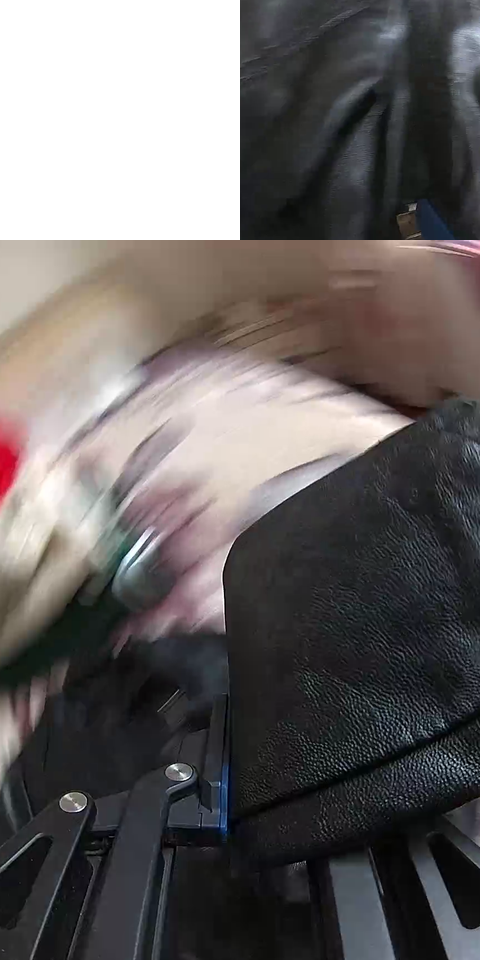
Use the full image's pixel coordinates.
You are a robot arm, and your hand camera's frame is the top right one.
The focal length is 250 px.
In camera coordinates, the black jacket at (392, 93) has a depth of 14 cm.
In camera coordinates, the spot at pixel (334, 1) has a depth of 14 cm.
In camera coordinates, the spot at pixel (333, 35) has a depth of 14 cm.
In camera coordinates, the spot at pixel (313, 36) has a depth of 14 cm.
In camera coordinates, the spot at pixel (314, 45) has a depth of 14 cm.
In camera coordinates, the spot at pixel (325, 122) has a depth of 13 cm.
